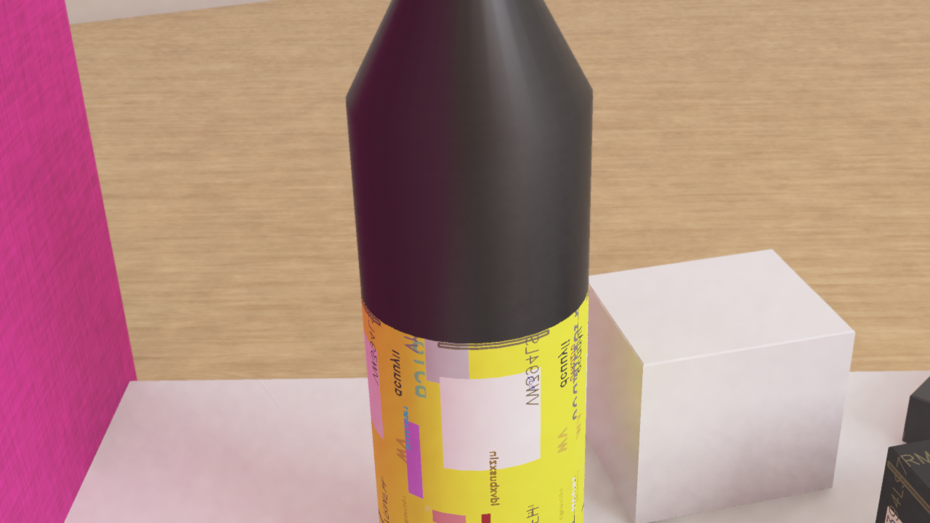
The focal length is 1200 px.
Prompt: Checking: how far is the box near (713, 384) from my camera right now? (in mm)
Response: 541 mm.

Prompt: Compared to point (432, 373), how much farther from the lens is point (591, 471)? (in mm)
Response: 171 mm.

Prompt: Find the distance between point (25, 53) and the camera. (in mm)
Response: 545 mm.

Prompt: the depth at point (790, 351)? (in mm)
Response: 543 mm.

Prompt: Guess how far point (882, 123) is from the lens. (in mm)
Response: 2554 mm.

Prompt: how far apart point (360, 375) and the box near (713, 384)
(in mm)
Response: 1263 mm.

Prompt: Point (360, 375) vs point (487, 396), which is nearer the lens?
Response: Point (487, 396).

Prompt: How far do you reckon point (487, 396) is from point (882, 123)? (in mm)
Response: 2316 mm.

